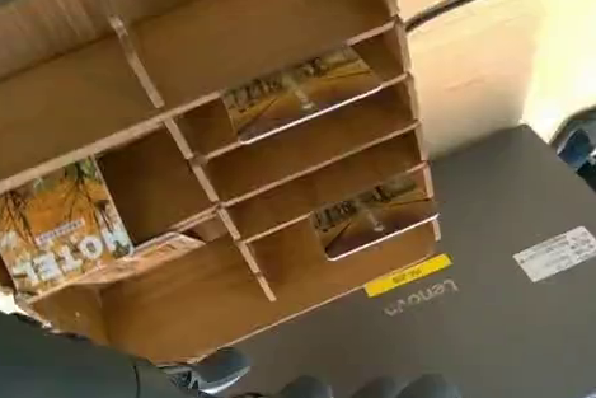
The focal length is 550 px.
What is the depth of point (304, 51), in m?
0.22
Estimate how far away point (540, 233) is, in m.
0.45
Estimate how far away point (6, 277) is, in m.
0.25
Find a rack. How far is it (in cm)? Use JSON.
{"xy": [120, 103], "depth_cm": 22.2}
